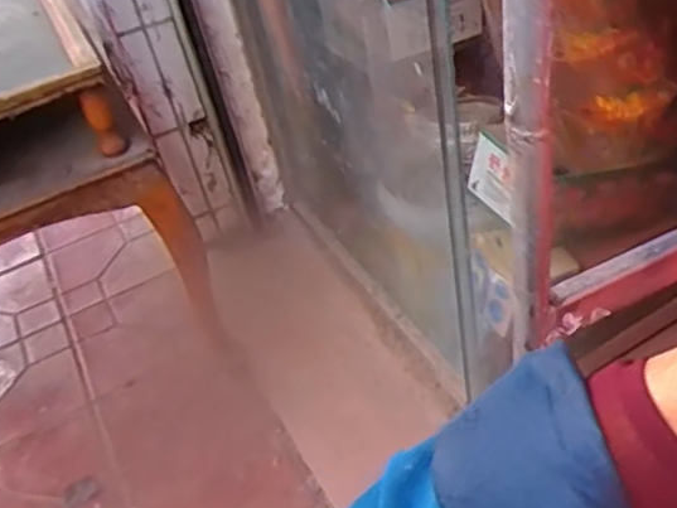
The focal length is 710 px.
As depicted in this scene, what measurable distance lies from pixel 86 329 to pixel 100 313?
5.1cm

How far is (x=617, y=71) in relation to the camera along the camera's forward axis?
1025 millimetres

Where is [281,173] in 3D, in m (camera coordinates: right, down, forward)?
(-0.145, -0.213, 1.901)

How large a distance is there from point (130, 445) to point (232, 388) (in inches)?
8.74

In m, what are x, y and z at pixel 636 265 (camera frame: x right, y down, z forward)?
(0.222, 0.009, 0.512)

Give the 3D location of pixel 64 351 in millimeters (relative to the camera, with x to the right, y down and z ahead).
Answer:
(-615, 219, 1728)

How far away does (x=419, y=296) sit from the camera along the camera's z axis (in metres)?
1.484

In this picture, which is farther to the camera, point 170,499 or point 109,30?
point 109,30

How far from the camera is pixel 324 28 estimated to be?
168.2 centimetres

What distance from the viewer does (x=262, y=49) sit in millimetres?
1696

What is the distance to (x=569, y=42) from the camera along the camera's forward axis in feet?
3.577

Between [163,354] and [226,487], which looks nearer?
[226,487]

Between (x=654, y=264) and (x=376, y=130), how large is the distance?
1.091 metres

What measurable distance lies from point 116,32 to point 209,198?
0.460 metres

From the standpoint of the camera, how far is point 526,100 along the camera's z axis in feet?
1.253

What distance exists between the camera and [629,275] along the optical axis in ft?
1.678

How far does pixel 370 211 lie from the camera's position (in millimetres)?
1599

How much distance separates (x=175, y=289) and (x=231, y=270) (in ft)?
0.468

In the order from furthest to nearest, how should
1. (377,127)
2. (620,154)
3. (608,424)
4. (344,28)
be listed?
(344,28)
(377,127)
(620,154)
(608,424)

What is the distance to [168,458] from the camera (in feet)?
4.641

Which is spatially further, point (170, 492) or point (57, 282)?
point (57, 282)

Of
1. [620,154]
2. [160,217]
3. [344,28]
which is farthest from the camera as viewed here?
[344,28]

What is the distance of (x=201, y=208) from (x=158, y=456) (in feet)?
2.128
